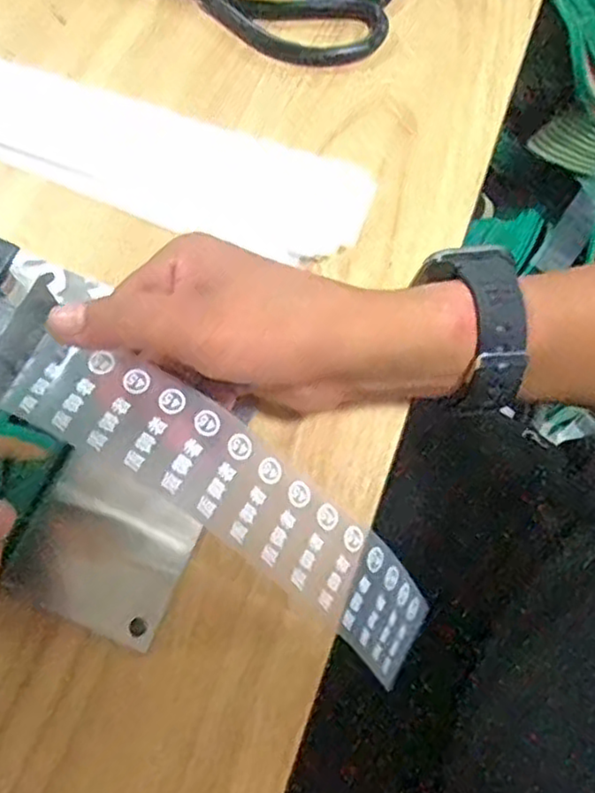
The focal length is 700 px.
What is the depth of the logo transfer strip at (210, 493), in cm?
29.1
